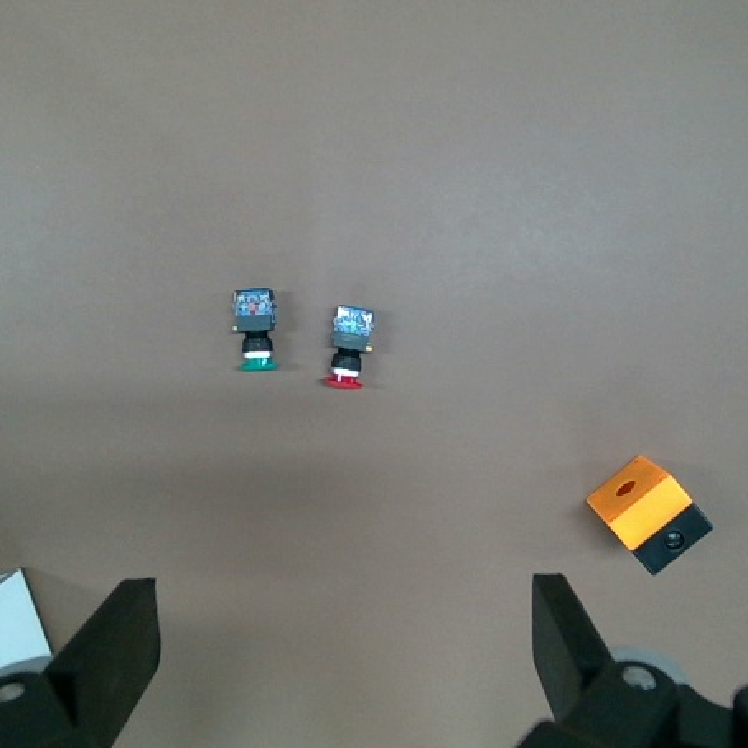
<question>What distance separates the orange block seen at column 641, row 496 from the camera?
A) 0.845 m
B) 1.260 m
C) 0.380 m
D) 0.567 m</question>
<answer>D</answer>
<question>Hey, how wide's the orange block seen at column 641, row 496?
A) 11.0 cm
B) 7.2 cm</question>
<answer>B</answer>
